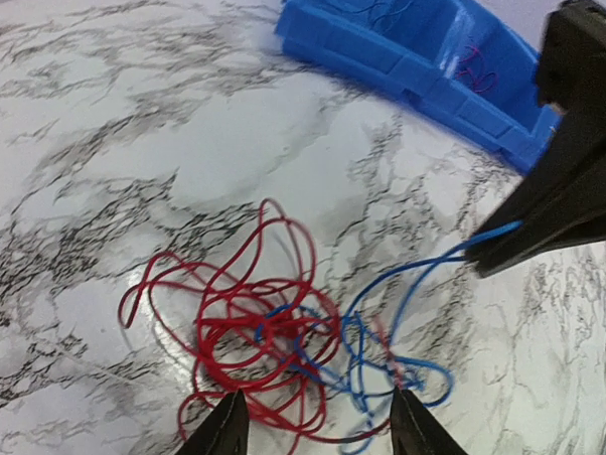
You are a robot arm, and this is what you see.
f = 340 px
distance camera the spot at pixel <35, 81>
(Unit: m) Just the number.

0.174

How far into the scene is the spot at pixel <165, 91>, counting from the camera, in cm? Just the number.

21.3

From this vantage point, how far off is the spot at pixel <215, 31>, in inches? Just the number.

10.7

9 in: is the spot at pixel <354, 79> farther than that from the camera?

yes

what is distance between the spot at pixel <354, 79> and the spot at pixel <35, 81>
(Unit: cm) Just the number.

27.6

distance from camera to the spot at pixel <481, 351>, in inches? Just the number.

8.2

